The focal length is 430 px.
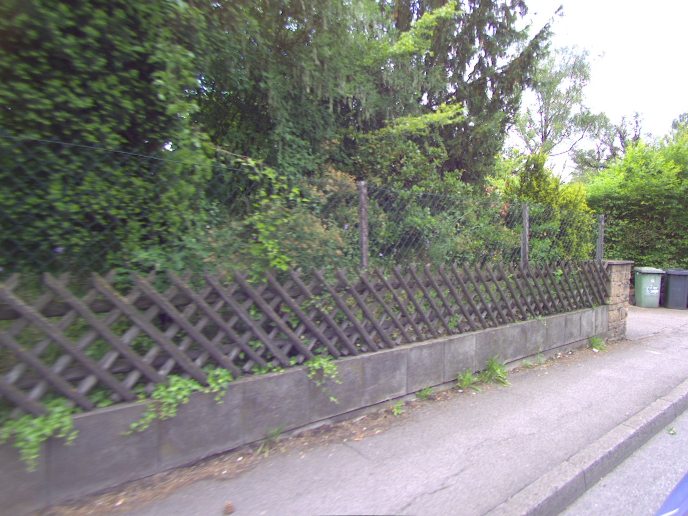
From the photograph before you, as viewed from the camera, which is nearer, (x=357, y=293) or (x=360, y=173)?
(x=357, y=293)

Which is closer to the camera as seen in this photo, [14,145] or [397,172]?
[14,145]

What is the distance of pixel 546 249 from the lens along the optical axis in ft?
23.1

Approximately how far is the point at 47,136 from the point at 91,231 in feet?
2.05

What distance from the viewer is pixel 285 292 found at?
118 inches

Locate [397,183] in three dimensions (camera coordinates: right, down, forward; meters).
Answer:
(0.65, -0.87, 5.14)

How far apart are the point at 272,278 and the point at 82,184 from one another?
1.28m

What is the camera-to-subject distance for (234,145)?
424cm

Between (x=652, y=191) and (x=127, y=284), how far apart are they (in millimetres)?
13065

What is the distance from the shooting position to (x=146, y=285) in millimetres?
2723

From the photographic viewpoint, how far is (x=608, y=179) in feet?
43.4

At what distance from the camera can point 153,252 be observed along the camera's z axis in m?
2.53

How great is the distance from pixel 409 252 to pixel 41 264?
3617 mm

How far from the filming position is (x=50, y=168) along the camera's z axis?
251 centimetres

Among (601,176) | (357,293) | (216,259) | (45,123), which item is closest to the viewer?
(45,123)

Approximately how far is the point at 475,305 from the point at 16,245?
379 cm

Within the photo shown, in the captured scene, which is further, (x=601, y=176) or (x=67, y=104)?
(x=601, y=176)

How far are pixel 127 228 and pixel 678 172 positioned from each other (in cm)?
1372

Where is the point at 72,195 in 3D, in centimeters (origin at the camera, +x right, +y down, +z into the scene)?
(-160, -36, 261)

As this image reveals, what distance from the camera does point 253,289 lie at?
281cm

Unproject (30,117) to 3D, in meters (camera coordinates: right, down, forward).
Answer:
(-1.62, -0.70, 2.29)

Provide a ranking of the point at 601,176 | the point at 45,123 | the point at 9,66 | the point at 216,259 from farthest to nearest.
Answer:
1. the point at 601,176
2. the point at 216,259
3. the point at 45,123
4. the point at 9,66

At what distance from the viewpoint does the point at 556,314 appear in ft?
17.5
